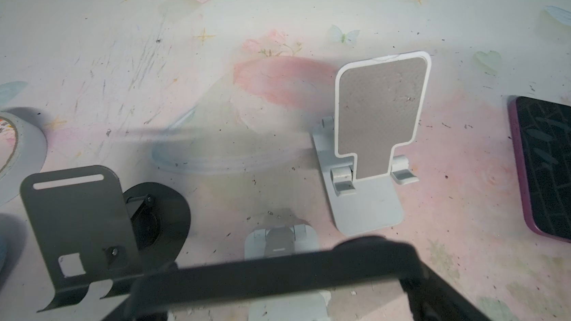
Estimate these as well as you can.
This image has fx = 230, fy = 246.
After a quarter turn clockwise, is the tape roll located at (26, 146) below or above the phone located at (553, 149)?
Above.
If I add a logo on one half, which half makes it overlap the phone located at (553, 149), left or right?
Right.
